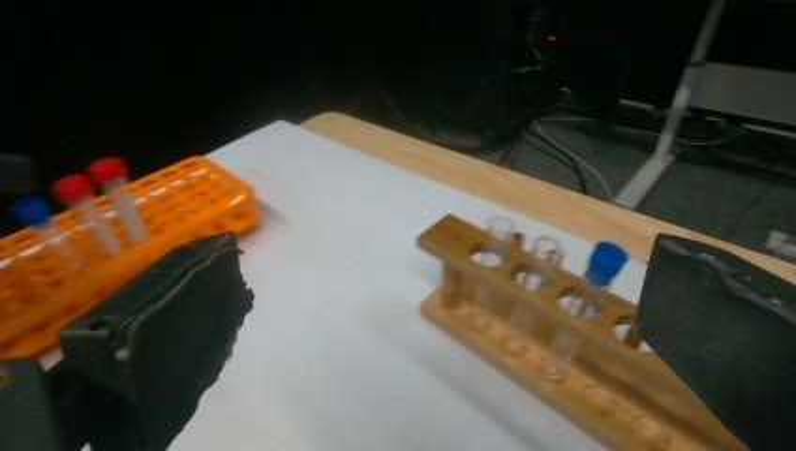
Input: Toward which side of the frame must the orange rack near 194,202 be moved to get to the blue-capped test tube near 29,209? Say left or right.
Output: Left.
Input: To end up at the orange rack near 194,202, should the blue cap near 609,256 be nudged left or right?
Output: Left.
Input: Camera-relative depth: does the orange rack near 194,202 move closer or farther to get to the blue cap near 609,256?
Output: Closer.
